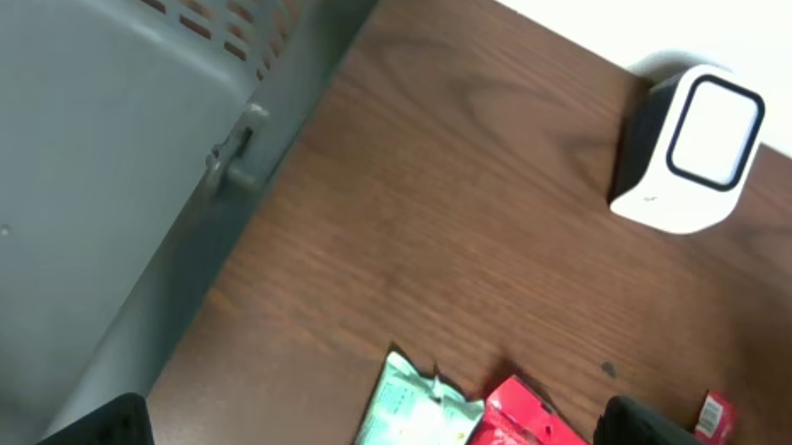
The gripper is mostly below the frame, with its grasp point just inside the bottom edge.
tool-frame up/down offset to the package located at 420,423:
22.7 cm down
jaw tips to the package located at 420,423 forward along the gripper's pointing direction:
22.6 cm
